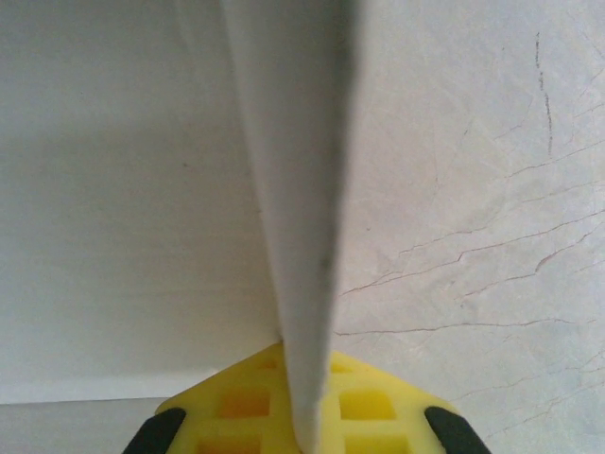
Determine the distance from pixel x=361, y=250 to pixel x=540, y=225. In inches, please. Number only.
3.0
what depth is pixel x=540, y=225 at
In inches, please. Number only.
5.8
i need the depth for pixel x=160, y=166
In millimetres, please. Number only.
125
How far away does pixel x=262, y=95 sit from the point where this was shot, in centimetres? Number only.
12.8
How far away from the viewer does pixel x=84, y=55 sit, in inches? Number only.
4.6
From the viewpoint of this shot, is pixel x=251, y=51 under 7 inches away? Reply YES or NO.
YES.
